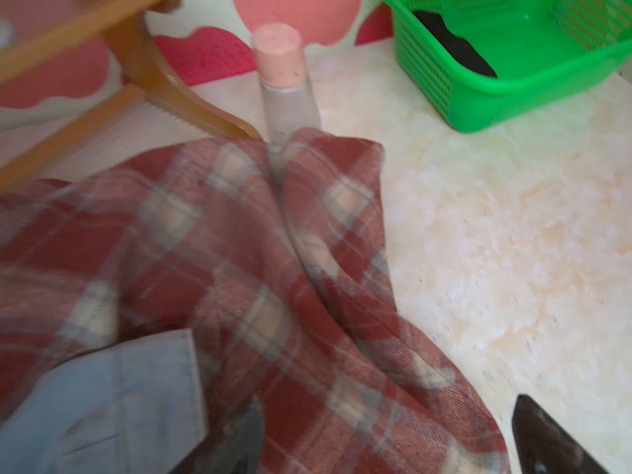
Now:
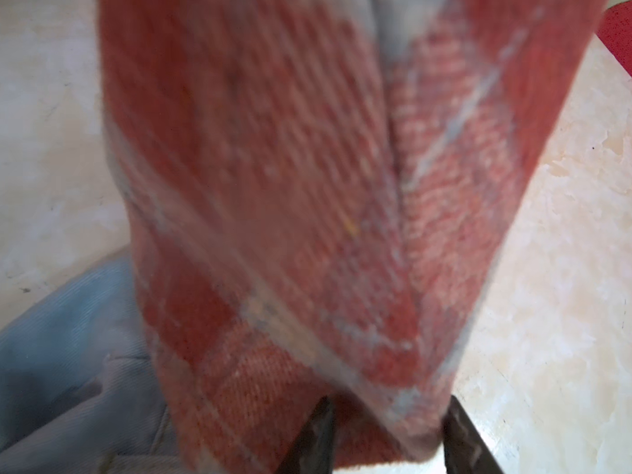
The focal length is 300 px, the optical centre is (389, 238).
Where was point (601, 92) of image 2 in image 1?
out of view
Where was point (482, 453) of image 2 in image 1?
on the gripper
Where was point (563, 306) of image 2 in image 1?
out of view
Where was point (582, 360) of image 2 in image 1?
out of view
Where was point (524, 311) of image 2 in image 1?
[628, 396]
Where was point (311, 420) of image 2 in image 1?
on the gripper
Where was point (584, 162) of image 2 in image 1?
out of view
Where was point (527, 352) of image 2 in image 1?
out of view
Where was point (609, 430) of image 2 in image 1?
out of view
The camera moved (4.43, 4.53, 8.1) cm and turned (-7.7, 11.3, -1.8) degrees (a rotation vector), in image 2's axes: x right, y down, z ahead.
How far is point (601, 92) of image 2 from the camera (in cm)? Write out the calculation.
Match in image 1: out of view, so can't triangulate
Depth: about 39.6 cm
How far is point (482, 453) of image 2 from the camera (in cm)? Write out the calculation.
Match in image 1: it moves with the camera, so can't triangulate
Depth: about 6.9 cm
